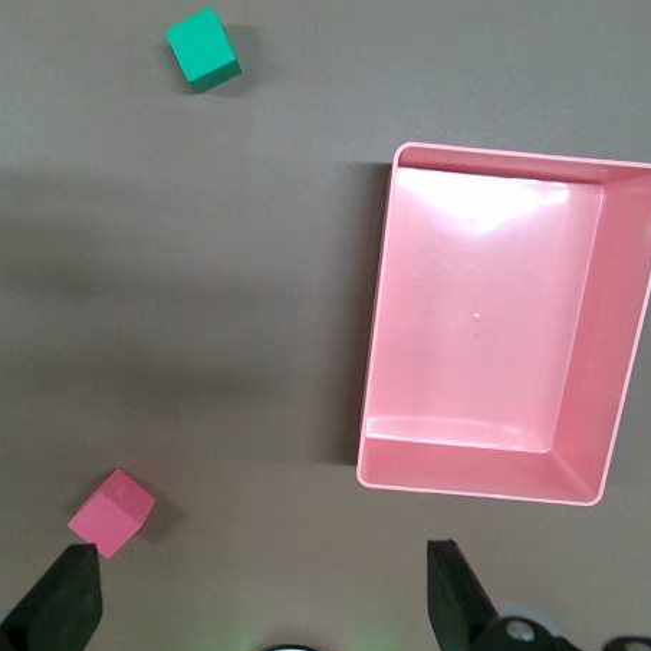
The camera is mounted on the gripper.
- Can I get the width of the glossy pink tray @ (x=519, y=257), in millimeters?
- 250 millimeters
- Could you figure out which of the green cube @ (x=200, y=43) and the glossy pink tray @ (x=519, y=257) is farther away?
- the glossy pink tray
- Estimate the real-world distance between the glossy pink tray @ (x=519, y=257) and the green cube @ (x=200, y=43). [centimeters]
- 37.7 centimeters
